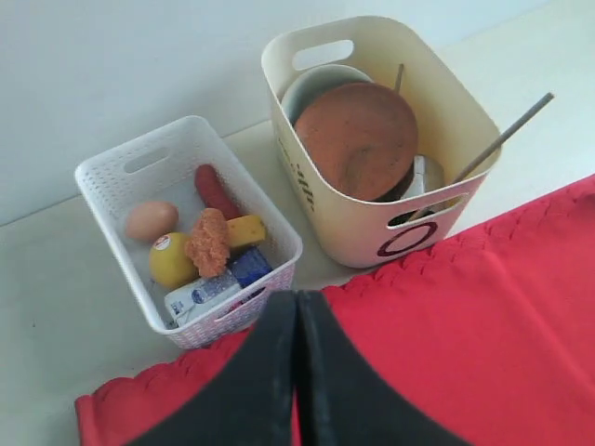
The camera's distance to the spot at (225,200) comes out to 513 mm.
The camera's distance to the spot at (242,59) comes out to 527 mm.
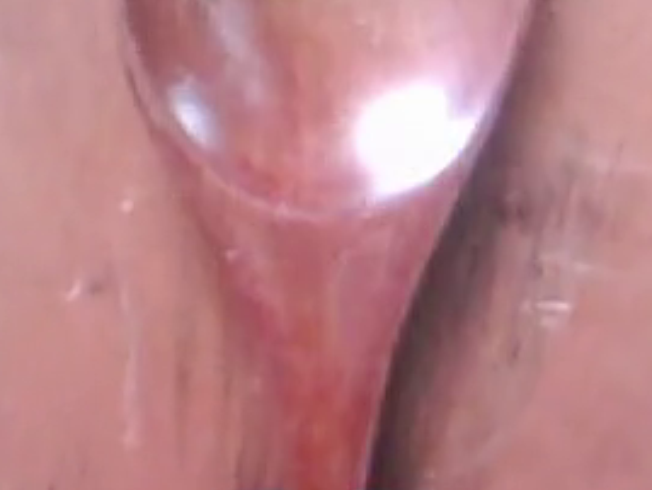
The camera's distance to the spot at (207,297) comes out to 118 mm.
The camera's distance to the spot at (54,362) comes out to 117 mm.
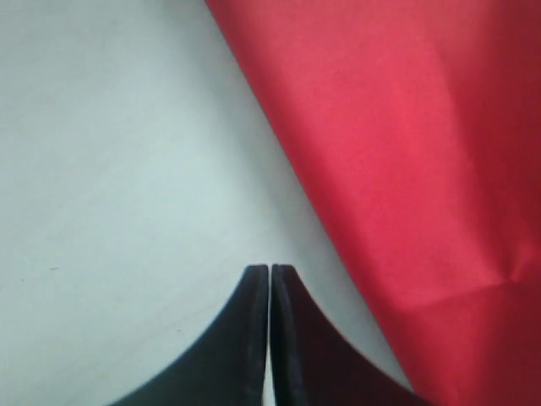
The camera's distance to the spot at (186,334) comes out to 197 mm.
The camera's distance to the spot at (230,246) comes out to 191 mm.
